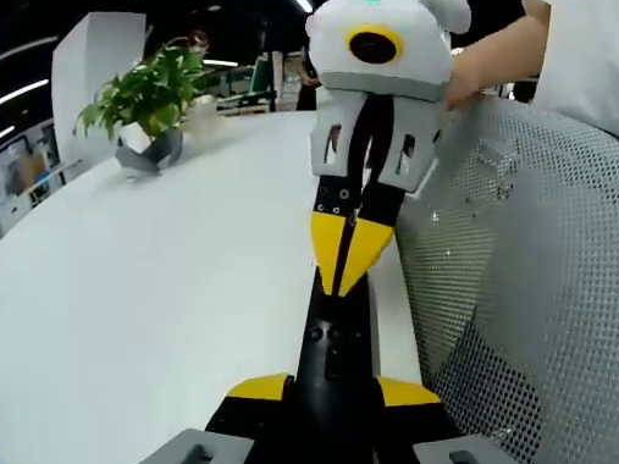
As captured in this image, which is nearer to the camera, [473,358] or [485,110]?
[473,358]

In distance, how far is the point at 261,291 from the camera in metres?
0.19

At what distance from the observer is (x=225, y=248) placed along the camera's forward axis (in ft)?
0.78

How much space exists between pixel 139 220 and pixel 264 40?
178.7cm

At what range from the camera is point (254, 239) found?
0.813 ft

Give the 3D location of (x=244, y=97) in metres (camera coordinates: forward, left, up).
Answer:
(1.444, 0.425, 0.855)

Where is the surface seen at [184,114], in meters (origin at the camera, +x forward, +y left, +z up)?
(0.533, 0.310, 0.290)

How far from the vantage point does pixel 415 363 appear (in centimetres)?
12.7

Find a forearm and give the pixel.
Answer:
[496,47]

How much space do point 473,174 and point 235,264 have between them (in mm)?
218

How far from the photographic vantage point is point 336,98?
151mm

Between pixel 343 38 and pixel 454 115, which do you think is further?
pixel 454 115

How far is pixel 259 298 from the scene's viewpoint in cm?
18.1

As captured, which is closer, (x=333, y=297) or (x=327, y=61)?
(x=327, y=61)

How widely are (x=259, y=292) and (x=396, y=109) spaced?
0.515 feet

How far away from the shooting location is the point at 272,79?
147.3 centimetres

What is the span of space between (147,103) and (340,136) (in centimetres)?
55.4

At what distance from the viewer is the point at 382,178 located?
14.6 centimetres
